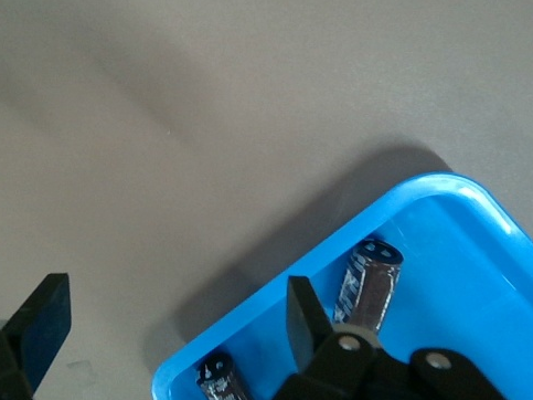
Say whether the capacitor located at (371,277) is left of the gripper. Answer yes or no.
No
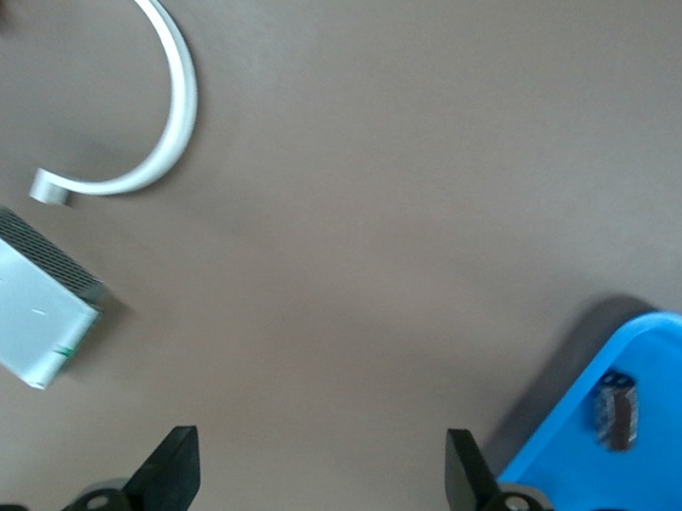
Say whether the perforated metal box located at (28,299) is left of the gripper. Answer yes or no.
Yes
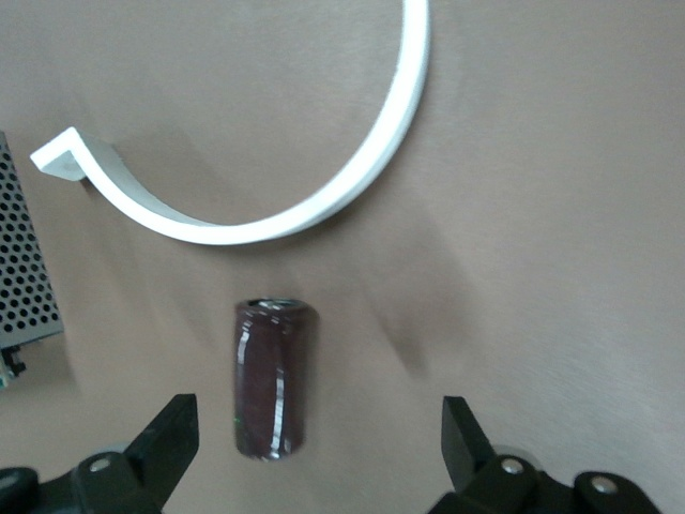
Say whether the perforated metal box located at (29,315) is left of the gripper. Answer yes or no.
Yes
